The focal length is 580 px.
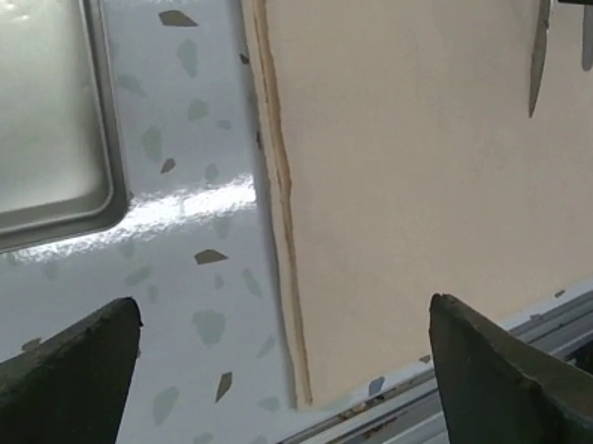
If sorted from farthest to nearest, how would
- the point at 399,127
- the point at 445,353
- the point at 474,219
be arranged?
1. the point at 474,219
2. the point at 399,127
3. the point at 445,353

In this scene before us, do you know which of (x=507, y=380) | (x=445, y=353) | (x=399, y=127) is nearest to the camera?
(x=507, y=380)

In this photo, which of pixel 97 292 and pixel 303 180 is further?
pixel 303 180

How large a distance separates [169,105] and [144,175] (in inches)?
1.41

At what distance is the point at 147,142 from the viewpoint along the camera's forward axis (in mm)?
279

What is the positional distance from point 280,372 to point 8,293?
6.14 inches

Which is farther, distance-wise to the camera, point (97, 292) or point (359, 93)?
point (359, 93)

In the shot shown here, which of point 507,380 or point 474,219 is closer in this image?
point 507,380

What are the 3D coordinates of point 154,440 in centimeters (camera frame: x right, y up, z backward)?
(-7.6, -11.6, -31.6)

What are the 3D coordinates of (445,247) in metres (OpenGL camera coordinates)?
(0.101, -0.017, -0.390)

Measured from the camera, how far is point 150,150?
280 mm

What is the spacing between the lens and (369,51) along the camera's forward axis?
0.324m

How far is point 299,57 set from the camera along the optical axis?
30.0 centimetres

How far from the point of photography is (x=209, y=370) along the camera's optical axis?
323 mm

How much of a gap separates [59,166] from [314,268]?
14.8cm

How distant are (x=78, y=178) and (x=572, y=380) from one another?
23.1 cm

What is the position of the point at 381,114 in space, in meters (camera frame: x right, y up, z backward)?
(0.050, 0.063, -0.339)

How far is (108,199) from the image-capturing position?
0.274m

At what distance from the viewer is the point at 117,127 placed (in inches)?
10.63

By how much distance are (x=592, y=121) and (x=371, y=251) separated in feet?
0.744

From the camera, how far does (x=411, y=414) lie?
41.3 centimetres

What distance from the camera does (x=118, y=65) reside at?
0.265m

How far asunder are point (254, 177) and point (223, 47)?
0.224ft
